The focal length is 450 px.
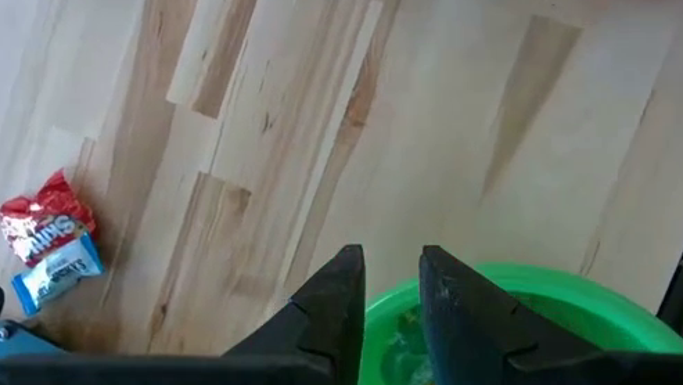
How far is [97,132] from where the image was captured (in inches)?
13.68

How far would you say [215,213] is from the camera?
329mm

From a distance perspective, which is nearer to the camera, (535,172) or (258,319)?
(535,172)

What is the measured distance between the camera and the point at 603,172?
10.88 inches

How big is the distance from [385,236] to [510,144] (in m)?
0.101

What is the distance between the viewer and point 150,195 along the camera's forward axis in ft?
1.114

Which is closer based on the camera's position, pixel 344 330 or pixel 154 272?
pixel 344 330

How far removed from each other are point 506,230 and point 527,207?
0.066 feet

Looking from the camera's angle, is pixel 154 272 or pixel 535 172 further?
pixel 154 272

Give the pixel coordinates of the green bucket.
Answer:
(547,312)

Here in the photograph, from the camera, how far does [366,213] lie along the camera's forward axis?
1.006ft

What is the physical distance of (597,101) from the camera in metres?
0.276

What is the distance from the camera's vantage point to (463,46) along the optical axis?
292mm

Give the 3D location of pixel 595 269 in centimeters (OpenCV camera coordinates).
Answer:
(16.1, 4.9, 27.9)

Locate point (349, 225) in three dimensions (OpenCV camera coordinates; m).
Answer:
(0.006, 0.022, 0.309)

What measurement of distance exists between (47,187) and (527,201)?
34.2 centimetres

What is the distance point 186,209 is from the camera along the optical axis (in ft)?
1.095

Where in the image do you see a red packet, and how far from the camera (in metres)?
(46, 216), 0.331 metres

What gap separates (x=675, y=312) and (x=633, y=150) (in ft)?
0.341
